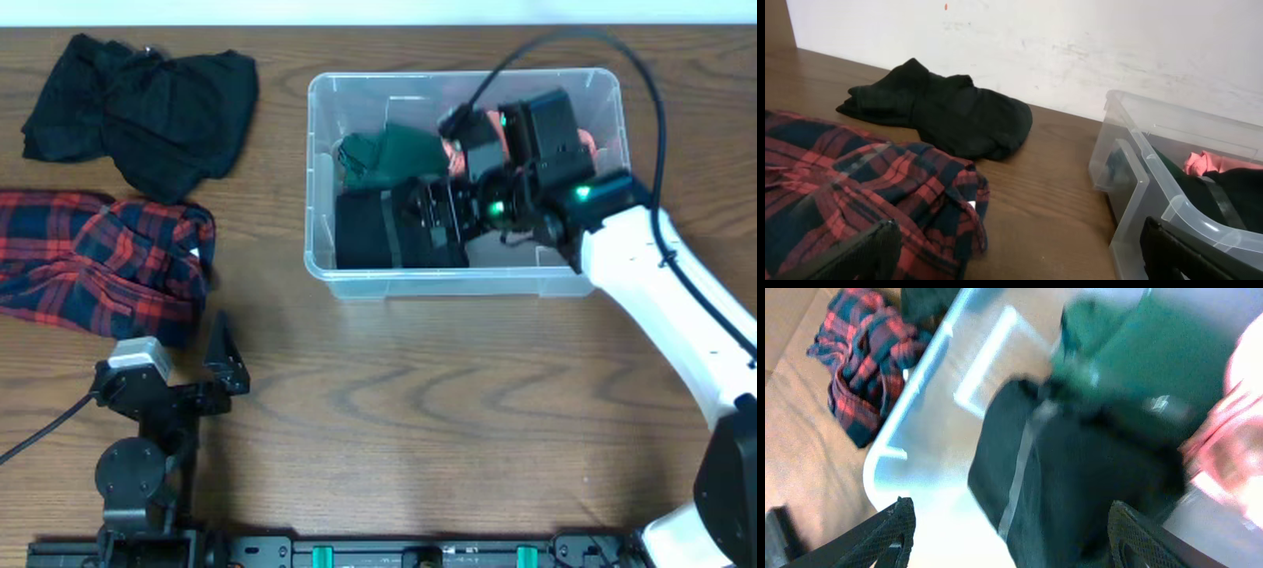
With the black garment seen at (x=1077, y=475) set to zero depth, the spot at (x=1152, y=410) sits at 1.6 in.
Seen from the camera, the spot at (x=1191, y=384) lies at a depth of 7.0 in.
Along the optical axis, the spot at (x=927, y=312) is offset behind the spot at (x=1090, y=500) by 8.8 in.
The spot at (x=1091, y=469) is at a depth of 5.7 in.
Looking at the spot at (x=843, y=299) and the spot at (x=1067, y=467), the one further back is the spot at (x=843, y=299).
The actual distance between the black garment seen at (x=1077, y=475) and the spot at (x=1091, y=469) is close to 0.4 in.
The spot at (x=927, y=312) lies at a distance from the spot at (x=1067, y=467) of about 12.7 in.
